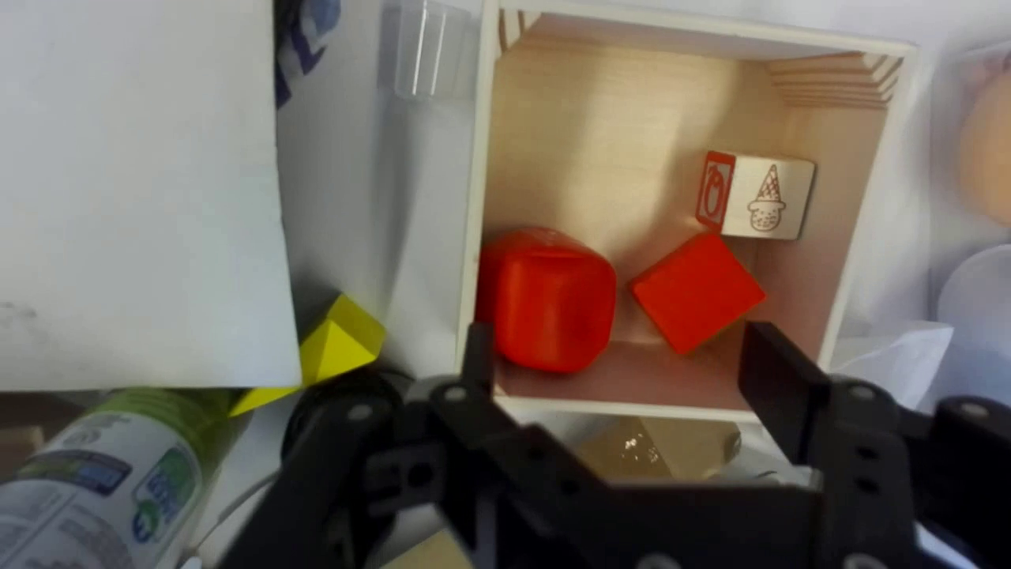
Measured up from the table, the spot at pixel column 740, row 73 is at 0 cm.
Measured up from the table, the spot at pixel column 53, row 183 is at 5 cm.
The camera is 24 cm above the table.
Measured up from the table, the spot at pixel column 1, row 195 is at 5 cm.
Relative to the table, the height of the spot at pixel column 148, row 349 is 4 cm.
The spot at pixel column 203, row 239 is 5 cm above the table.
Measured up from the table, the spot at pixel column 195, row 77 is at 6 cm.
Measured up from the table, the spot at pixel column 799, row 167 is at 3 cm.
